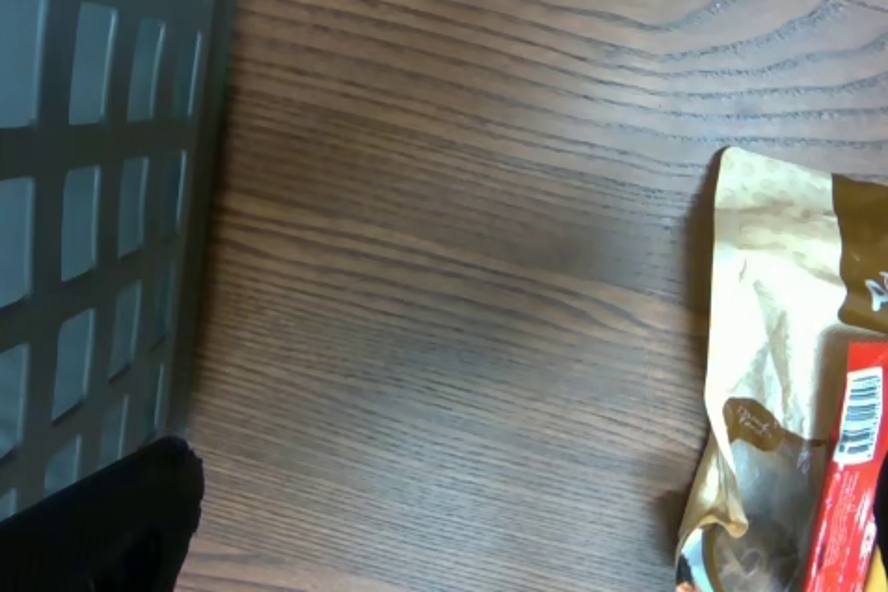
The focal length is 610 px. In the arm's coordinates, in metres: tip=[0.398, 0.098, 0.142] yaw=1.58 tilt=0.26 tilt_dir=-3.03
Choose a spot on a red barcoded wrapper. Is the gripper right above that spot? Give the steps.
Red barcoded wrapper: pixel (849, 462)
Going straight down, the gripper lands at: (534, 269)
Error right in the image ≈ 0.049 m
Error up in the image ≈ 0.005 m (measured in the arm's xy plane; from this camera angle, the point appears below the landing spot)
Image right, in the arm's axes = (cos(yaw), sin(yaw)) = (cos(1.58), sin(1.58)) = (-0.009, 1.000)
Image up, in the arm's axes = (-sin(yaw), cos(yaw)) = (-1.000, -0.009)
Move = error right × image right + error up × image up = 0.049 × (-0.009, 1.000) + 0.005 × (-1.000, -0.009) = (-0.005, 0.049) m
New position = tip + move = (0.398, 0.098) + (-0.005, 0.049) = (0.393, 0.147) m
Distance to move = √((-0.005)² + 0.049²) = 0.049 m
Lined up (within 0.02 m)? 0.049 ≥ 0.02, so no
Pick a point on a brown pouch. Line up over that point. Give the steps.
Brown pouch: pixel (775, 295)
Going straight down, the gripper lands at: (534, 269)
Error right in the image ≈ 0.084 m
Error up in the image ≈ -0.001 m
Image right, in the arm's axes = (cos(yaw), sin(yaw)) = (cos(1.58), sin(1.58)) = (-0.009, 1.000)
Image up, in the arm's axes = (-sin(yaw), cos(yaw)) = (-1.000, -0.009)
Move = error right × image right + error up × image up = 0.084 × (-0.009, 1.000) + (-0.001) × (-1.000, -0.009) = (0.000, 0.084) m
New position = tip + move = (0.398, 0.098) + (0.000, 0.084) = (0.398, 0.182) m
Distance to move = √(0.000² + 0.084²) = 0.084 m
Lined up before moving (within 0.02 m)? 0.084 ≥ 0.02, so no
